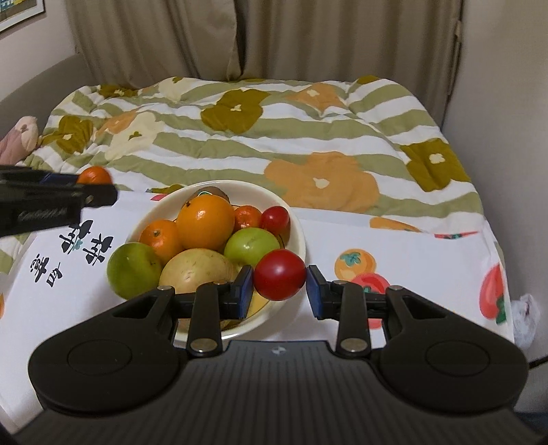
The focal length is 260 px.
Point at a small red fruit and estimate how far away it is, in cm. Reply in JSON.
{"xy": [279, 275], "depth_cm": 12.9}
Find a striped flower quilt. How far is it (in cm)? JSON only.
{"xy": [274, 130], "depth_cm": 72.9}
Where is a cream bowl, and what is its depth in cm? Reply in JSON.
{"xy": [296, 242], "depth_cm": 25.1}
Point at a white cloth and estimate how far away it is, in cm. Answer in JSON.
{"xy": [411, 260], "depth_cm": 26.0}
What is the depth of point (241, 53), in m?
0.995
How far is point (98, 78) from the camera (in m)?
1.191
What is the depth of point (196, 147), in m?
0.748
